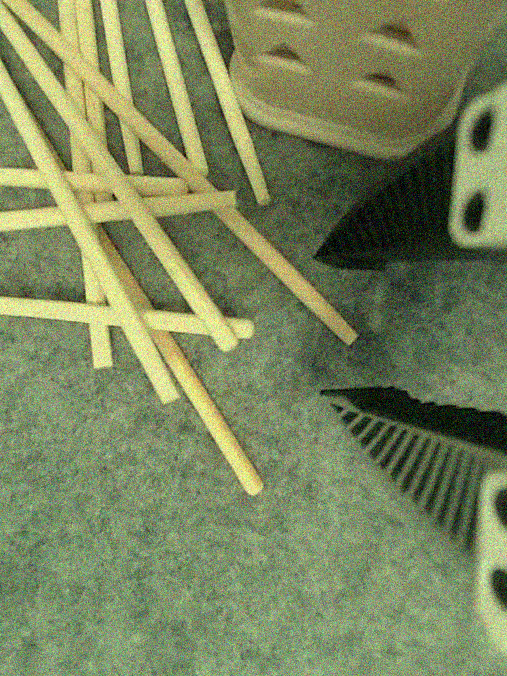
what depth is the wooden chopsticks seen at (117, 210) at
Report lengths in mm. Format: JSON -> {"value_mm": 114}
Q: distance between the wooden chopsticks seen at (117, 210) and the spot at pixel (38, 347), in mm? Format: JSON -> {"value_mm": 41}
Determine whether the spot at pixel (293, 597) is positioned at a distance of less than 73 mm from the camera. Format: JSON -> {"value": false}
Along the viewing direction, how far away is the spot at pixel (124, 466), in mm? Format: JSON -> {"value_mm": 122}
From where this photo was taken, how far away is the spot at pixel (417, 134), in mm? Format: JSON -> {"value_mm": 116}
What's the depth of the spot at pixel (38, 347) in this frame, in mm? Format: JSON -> {"value_mm": 125}
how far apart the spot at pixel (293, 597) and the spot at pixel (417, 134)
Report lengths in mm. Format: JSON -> {"value_mm": 116}
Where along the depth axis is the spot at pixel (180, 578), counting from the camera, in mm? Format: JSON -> {"value_mm": 119}
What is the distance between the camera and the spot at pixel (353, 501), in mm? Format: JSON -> {"value_mm": 119}
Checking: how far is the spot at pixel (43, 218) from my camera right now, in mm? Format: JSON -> {"value_mm": 118}
